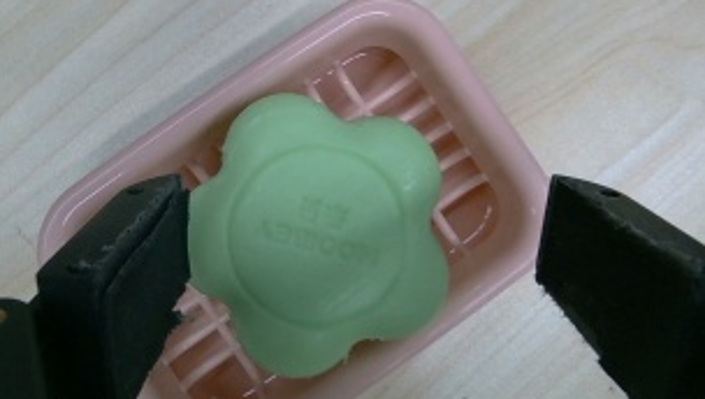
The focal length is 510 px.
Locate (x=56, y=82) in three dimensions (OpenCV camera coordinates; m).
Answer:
(-0.094, -0.037, 0.153)

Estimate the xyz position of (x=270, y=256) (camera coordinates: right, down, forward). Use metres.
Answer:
(-0.018, 0.012, 0.109)

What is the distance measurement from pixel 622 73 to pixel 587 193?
4.11 inches

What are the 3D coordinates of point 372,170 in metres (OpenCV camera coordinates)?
(0.004, -0.006, 0.111)

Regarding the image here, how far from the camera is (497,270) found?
0.13 m

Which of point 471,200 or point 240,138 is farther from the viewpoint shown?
point 471,200

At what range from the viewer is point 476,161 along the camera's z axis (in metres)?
0.14

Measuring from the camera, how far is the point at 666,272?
72 millimetres

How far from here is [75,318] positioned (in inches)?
2.51

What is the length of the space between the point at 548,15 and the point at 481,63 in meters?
0.03

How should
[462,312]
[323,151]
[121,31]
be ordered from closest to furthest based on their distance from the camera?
[323,151], [462,312], [121,31]

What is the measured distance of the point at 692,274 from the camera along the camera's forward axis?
0.07 meters

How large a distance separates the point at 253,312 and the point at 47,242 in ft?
0.20

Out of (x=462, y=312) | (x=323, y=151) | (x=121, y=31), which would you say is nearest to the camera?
(x=323, y=151)

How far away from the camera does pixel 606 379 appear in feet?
0.56

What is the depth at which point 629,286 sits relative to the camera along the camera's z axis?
0.08 meters

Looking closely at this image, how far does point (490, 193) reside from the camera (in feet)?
0.48

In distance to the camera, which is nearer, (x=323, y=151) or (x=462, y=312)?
(x=323, y=151)

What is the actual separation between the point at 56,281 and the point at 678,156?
0.18 meters

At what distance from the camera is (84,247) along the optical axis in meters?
0.07

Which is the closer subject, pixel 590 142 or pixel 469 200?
pixel 469 200
